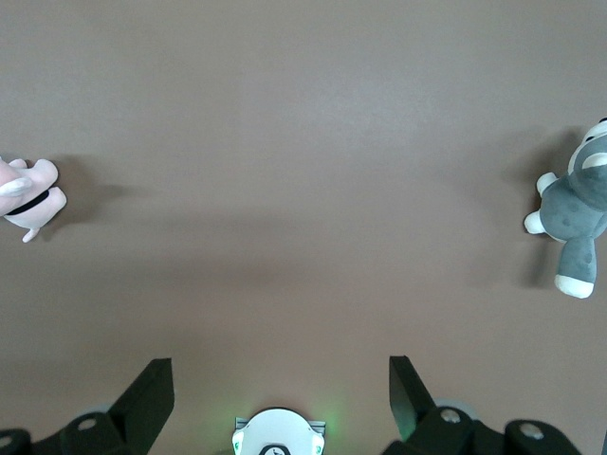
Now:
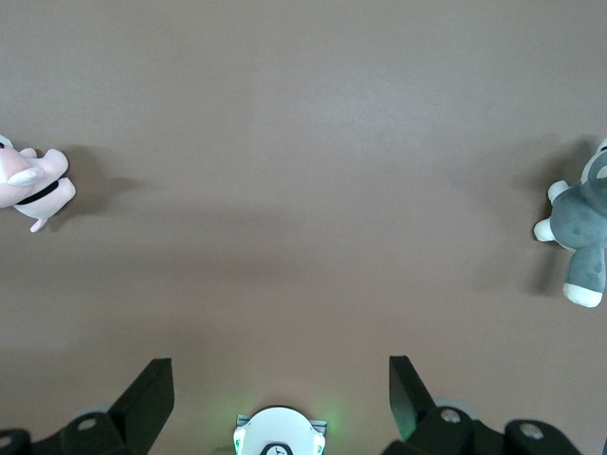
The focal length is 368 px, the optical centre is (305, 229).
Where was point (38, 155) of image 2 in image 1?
[28, 166]
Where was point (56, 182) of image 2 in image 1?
[46, 192]
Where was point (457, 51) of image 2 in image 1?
[440, 47]
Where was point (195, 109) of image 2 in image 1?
[182, 114]
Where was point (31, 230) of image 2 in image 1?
[24, 241]
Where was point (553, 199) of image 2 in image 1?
[542, 191]
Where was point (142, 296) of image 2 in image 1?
[136, 302]
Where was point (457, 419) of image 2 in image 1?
on the gripper
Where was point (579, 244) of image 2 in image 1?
[569, 235]
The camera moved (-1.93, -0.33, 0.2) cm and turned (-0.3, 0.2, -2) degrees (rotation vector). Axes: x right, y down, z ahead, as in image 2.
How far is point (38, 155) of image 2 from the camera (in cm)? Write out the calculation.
Match in image 1: (28, 166)
Lens distortion: small
Corrected for the turn = (28, 166) rotated by (0.3, -0.2, 2) degrees = (28, 154)
Shift in x = 28 - 38 = -10 px
Pixels from centre = 28 - 305 = -277 px
Depth = (focal length · move right - pixels from centre · move ahead) / shift = (368 · (-1.93) - (-277) · 0.2) / (-10) = (-710.24 - (-55.4)) / (-10) = -654.84 / (-10) = 65.5 cm
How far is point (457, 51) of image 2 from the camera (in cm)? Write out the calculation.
Match in image 1: (440, 47)
Lens distortion: small
Corrected for the turn = (440, 47) rotated by (0.3, -0.2, 2) degrees = (445, 50)
Shift in x = 445 - 457 = -12 px
Pixels from centre = 445 - 305 = 140 px
Depth = (focal length · move right - pixels from centre · move ahead) / shift = (368 · (-1.93) - 140 · 0.2) / (-12) = (-710.24 - 28) / (-12) = -738.24 / (-12) = 61.5 cm
